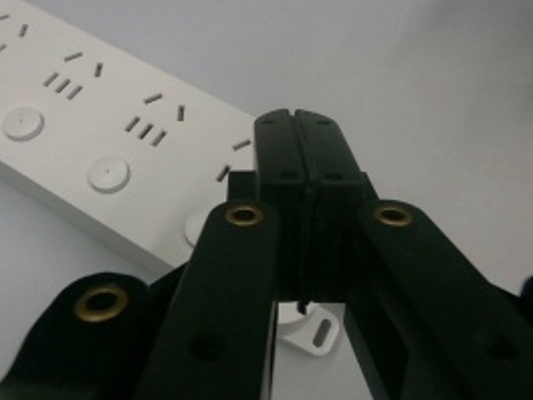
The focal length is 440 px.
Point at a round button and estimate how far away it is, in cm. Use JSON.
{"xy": [23, 120], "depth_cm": 17.0}
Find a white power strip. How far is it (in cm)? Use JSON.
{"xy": [97, 132], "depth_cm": 17.1}
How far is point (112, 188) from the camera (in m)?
0.16
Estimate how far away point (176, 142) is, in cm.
17.0
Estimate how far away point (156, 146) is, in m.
0.17
